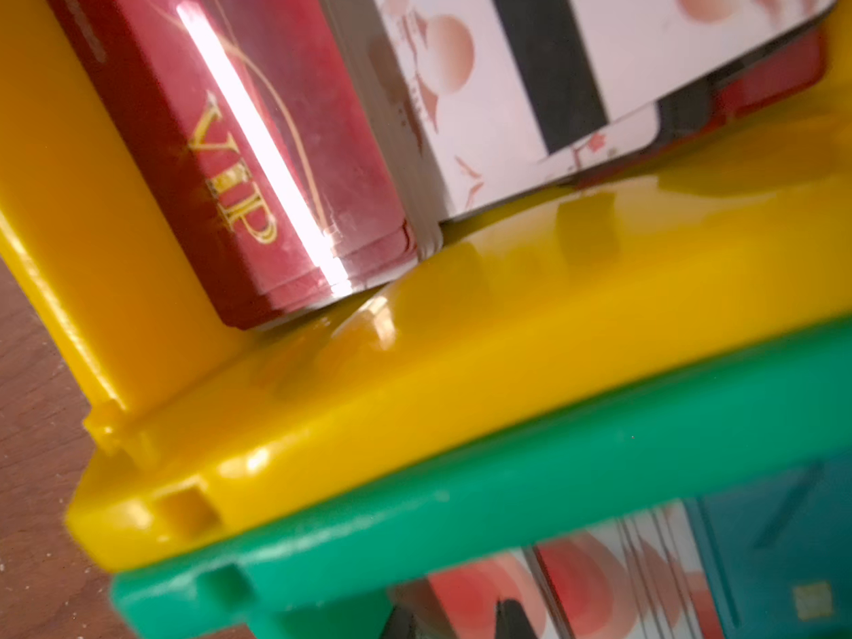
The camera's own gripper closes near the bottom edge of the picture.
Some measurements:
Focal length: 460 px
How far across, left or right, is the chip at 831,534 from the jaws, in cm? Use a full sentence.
The side offset from the fingertips to the chip at 831,534 works out to 8.5 centimetres to the right.
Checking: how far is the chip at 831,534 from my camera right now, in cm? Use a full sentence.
The chip at 831,534 has a depth from the camera of 10.7 centimetres.
